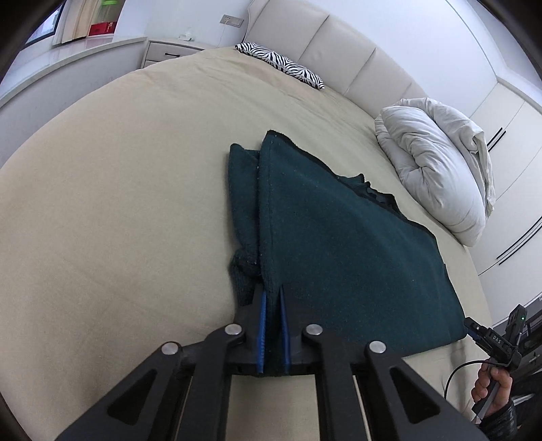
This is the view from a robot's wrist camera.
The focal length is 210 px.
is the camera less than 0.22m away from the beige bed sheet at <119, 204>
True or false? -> true
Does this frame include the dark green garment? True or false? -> true
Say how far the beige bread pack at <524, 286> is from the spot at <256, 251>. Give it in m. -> not in this picture
